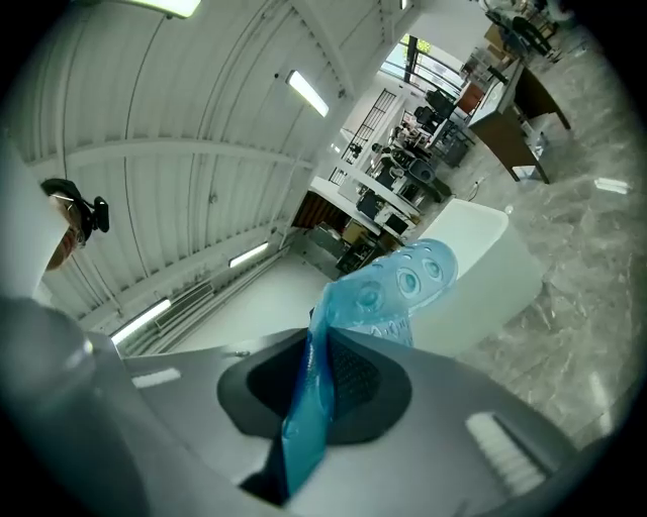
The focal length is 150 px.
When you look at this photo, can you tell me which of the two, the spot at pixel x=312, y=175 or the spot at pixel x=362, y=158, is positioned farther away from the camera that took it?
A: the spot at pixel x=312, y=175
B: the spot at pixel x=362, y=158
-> B: the spot at pixel x=362, y=158
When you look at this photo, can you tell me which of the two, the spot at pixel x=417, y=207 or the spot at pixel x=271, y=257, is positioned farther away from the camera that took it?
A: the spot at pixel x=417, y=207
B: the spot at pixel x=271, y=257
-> B: the spot at pixel x=271, y=257
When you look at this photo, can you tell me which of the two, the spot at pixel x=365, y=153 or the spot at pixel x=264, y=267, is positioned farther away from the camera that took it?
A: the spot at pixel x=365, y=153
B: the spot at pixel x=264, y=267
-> A: the spot at pixel x=365, y=153
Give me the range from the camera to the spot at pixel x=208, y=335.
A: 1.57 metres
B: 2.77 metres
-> B: 2.77 metres
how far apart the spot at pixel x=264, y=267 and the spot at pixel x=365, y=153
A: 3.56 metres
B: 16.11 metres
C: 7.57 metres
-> C: 7.57 metres
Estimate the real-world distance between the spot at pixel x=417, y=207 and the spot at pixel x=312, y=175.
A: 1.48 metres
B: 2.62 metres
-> B: 2.62 metres
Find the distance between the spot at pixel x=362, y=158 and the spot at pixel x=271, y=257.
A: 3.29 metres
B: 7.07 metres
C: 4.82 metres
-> B: 7.07 metres
